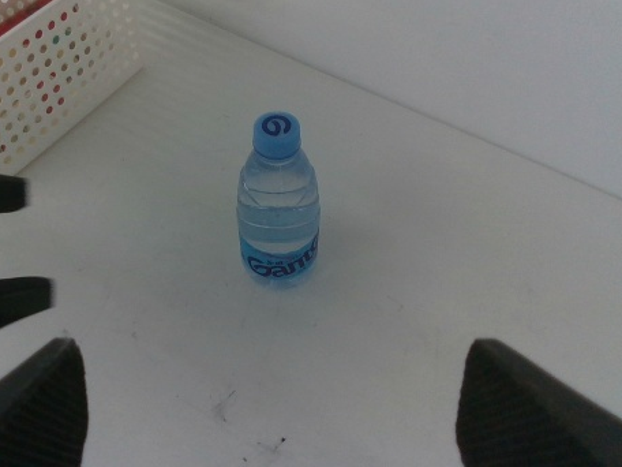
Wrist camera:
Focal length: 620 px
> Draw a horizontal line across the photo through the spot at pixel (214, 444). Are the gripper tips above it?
Yes.
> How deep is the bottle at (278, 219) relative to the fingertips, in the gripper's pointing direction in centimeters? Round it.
32 cm.
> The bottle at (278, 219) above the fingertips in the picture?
Yes.
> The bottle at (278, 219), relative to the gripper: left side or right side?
Right.
